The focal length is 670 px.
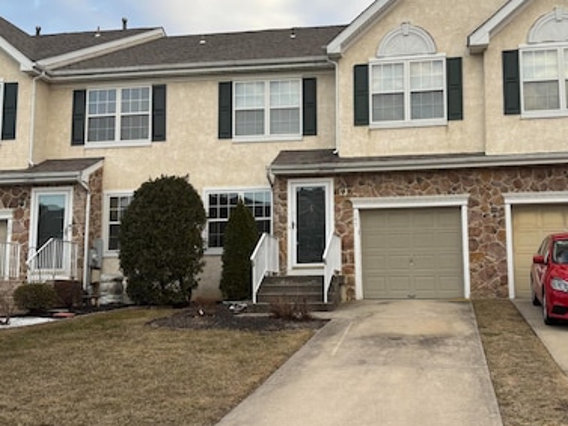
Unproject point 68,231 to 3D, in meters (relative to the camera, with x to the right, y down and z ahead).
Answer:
(-5.42, 0.45, 17.61)

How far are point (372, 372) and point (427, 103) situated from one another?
9.39 metres

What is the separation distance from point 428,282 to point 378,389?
27.2ft

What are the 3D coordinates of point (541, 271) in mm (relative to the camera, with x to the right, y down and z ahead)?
(4706, 1076, 11850)

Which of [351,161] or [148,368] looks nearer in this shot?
[148,368]

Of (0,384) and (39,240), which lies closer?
(0,384)

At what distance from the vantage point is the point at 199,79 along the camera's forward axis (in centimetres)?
1831

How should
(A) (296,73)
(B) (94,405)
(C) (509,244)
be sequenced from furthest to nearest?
(A) (296,73)
(C) (509,244)
(B) (94,405)

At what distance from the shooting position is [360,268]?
52.1 ft

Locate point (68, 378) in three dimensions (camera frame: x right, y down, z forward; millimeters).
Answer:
(-2706, 2097, 8813)

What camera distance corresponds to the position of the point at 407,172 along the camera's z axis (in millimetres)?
15666

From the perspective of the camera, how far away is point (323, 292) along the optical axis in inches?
566

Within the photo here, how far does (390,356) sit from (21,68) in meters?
13.8

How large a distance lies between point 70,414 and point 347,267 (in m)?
9.54

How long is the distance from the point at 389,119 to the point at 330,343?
24.9ft

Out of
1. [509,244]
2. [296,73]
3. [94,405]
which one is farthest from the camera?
[296,73]

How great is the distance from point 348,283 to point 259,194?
354 cm

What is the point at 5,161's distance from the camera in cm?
1853

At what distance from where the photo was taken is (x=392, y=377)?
8.13 meters

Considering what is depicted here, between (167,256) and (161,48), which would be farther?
(161,48)

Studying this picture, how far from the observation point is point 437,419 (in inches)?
252

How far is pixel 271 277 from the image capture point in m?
15.1

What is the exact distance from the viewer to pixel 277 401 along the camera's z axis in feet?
24.3
